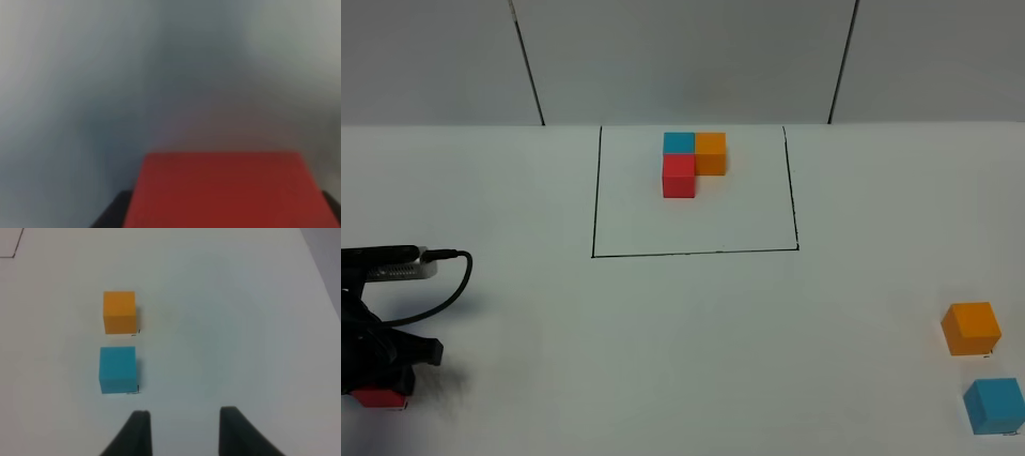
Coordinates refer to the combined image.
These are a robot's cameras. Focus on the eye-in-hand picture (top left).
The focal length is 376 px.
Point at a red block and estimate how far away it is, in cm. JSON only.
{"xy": [230, 214], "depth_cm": 8.5}
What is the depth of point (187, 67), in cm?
10.3
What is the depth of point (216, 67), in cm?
10.3
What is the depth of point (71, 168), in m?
0.113
